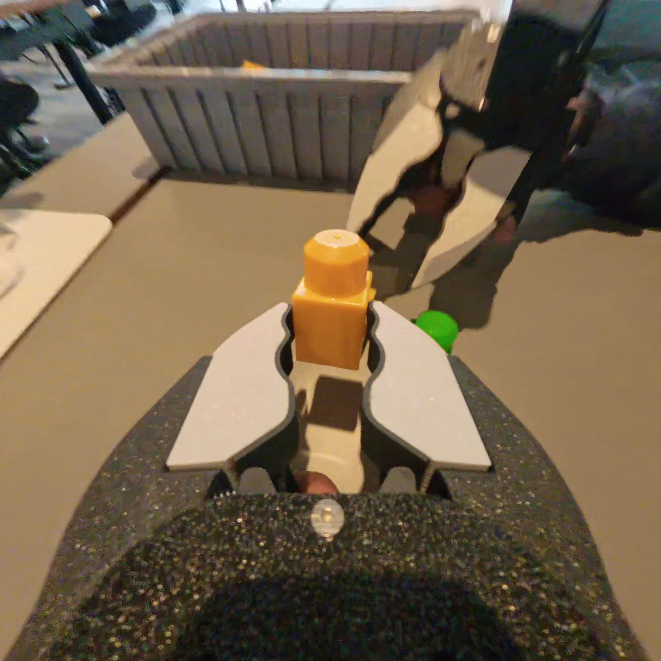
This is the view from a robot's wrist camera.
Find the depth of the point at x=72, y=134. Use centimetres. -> 215.9
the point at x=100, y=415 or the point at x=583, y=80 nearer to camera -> point at x=583, y=80
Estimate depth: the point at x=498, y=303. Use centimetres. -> 23.3
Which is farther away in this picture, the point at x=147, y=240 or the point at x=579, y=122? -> point at x=147, y=240
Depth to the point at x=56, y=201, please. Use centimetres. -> 33.3
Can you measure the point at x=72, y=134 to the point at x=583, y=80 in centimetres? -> 325.3
